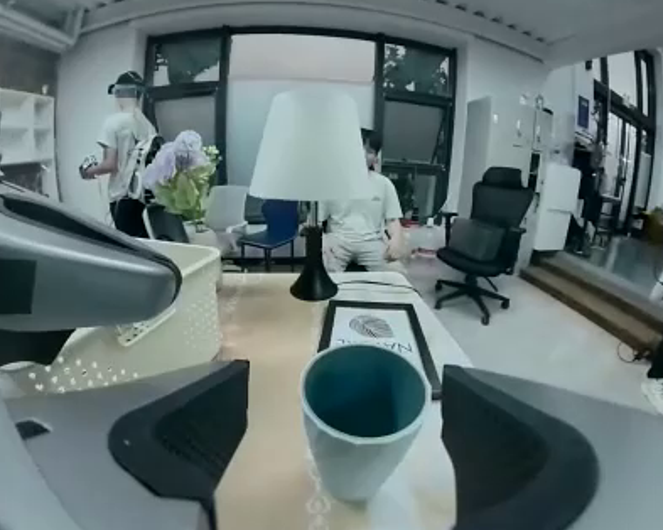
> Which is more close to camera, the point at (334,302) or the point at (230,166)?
It's the point at (334,302).
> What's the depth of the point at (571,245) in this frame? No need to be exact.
About 2.5 meters.
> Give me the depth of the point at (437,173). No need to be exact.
It's about 2.8 meters away.
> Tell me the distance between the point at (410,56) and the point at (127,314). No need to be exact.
My estimate is 3.3 meters.
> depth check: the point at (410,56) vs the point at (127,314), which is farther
The point at (410,56), I'd say.
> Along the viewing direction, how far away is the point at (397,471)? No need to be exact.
I'd estimate 0.2 meters.
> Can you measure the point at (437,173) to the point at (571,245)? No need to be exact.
Close to 2.0 meters.
